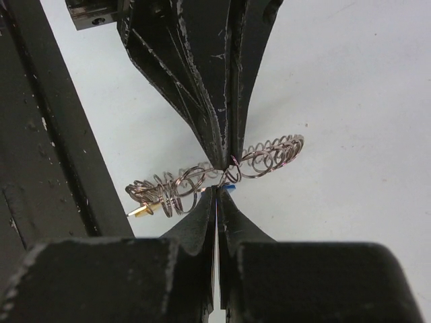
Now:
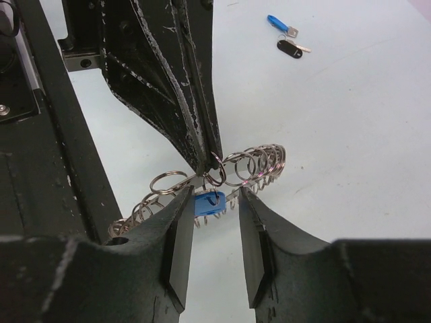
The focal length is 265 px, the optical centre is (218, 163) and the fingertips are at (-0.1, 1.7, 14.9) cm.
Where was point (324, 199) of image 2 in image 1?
[325, 161]
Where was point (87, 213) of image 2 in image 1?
[69, 161]
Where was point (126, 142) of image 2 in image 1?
[110, 80]
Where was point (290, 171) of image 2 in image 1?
[293, 128]
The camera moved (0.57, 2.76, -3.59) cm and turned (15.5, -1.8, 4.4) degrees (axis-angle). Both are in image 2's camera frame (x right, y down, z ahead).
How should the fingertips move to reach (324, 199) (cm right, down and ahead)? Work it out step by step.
Same point in image 1: (325, 161)
Lens distortion: small
Corrected for the turn = (325, 161) rotated by (-15.5, 1.8, -4.4) degrees = (341, 226)
Shift in y = 226 - 199 = 27 px
Pixels from centre = 226 - 163 = 63 px
Depth = (focal length · move down - pixels from centre · move ahead) / shift = (265 · 2.76 - 63 · (-3.59)) / 27 = (731.4 - (-226.17)) / 27 = 957.57 / 27 = 35.5 cm
Right of the camera ≈ 14.3 cm
Down from the camera ≈ 4.9 cm
Offset = (right, down, depth) - fingertips = (14.3, 4.9, 35.5) - (-0.1, 1.7, 14.9) = (14.4, 3.2, 20.6) cm
If I closed now, would that point be between the fingertips? no
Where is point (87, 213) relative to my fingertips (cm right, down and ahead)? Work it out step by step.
Same point in image 1: (69, 161)
Lens distortion: small
Corrected for the turn = (69, 161) rotated by (-15.5, 1.8, -4.4) degrees = (77, 245)
Shift in y = 245 - 213 = 32 px
Pixels from centre = 245 - 163 = 82 px
Depth = (focal length · move down - pixels from centre · move ahead) / shift = (265 · 2.76 - 82 · (-3.59)) / 32 = (731.4 - (-294.38)) / 32 = 1025.78 / 32 = 32.1 cm
Right of the camera ≈ -16.0 cm
Down from the camera ≈ 6.1 cm
Offset = (right, down, depth) - fingertips = (-16.0, 6.1, 32.1) - (-0.1, 1.7, 14.9) = (-15.9, 4.4, 17.2) cm
If I closed now, would that point be between the fingertips? no
